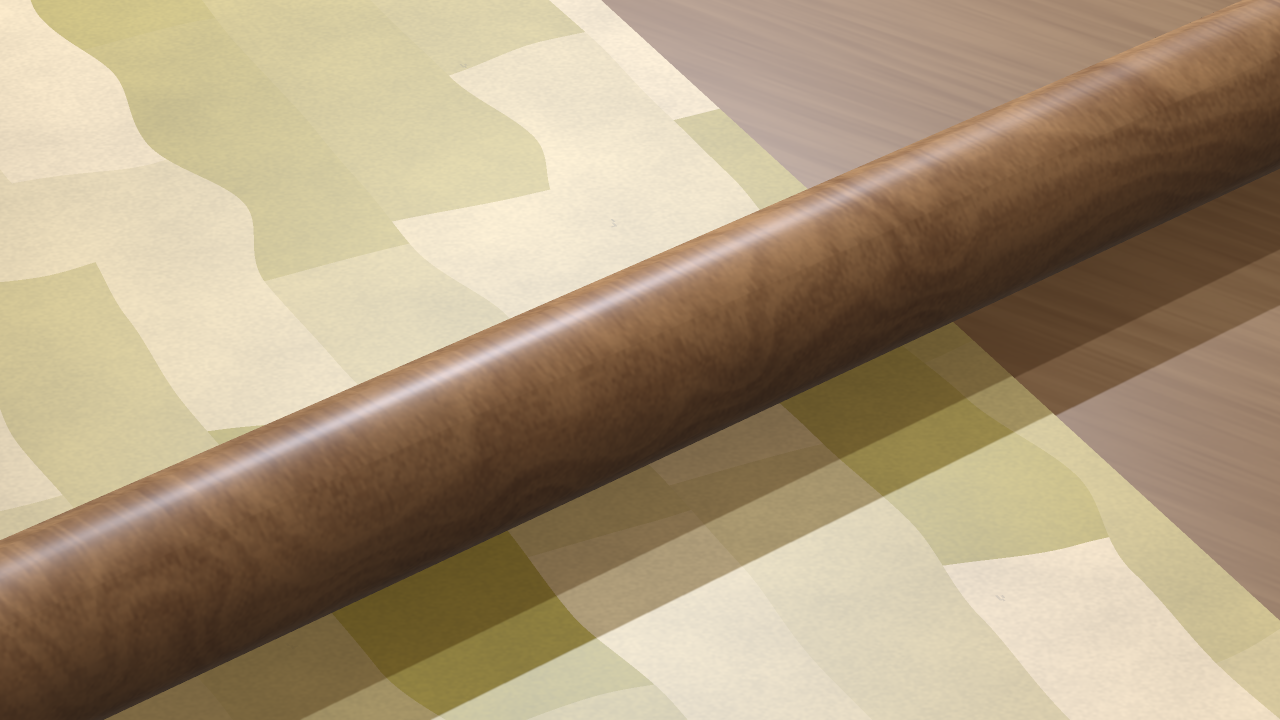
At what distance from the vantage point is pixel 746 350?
0.604 meters

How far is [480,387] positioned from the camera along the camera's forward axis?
0.582 meters

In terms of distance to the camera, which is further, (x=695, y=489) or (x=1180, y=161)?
(x=1180, y=161)

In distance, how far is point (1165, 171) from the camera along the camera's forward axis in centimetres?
65.0

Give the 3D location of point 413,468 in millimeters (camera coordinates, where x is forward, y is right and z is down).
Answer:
(573, -28, 14)

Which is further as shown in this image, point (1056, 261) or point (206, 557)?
point (1056, 261)

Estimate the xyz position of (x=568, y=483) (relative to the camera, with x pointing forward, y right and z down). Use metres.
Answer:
(0.590, -0.009, 0.016)

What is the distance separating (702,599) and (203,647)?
0.221ft

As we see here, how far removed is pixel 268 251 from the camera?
66.1 cm

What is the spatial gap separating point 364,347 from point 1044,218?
0.096m

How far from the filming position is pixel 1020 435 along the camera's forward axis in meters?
0.619

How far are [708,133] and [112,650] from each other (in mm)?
177

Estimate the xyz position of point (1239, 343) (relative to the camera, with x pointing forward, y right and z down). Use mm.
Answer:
(640, 84, -2)

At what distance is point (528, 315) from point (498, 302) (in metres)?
0.052

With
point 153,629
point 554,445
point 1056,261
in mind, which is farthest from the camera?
point 1056,261

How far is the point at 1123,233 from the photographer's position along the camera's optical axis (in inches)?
25.61

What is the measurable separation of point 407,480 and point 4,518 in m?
0.062

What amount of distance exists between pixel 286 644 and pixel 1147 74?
0.525 ft

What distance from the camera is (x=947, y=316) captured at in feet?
2.071

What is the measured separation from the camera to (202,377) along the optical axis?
24.86 inches

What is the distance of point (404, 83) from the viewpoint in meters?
0.706

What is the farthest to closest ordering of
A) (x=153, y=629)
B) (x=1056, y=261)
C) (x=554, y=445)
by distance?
(x=1056, y=261) → (x=554, y=445) → (x=153, y=629)

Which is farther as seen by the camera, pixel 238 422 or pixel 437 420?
pixel 238 422
